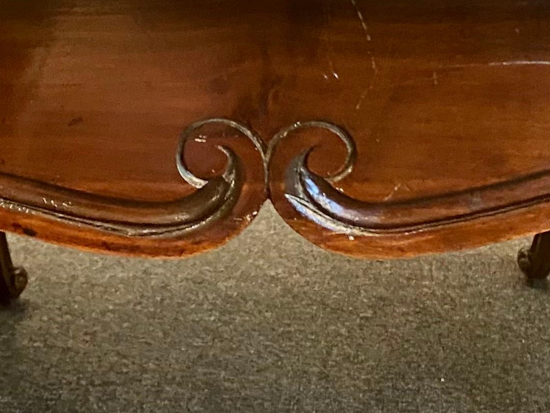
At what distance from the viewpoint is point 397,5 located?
0.47 metres

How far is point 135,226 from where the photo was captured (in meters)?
0.51

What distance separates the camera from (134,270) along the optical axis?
1641mm

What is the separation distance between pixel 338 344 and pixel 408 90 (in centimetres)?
101

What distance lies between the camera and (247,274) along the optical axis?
5.35 feet

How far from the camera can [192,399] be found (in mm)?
1372

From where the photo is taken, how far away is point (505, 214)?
503 mm

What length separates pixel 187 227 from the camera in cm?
51

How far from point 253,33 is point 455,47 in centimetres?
7

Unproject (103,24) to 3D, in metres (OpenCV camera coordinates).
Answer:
(-0.06, -0.06, 0.47)

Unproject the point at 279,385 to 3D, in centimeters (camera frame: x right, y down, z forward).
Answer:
(0, 18, 140)

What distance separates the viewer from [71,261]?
1.67 meters

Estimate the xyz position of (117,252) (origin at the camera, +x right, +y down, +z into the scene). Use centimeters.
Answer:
(-6, 2, 53)

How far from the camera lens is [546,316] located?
1547 mm

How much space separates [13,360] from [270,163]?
3.31ft
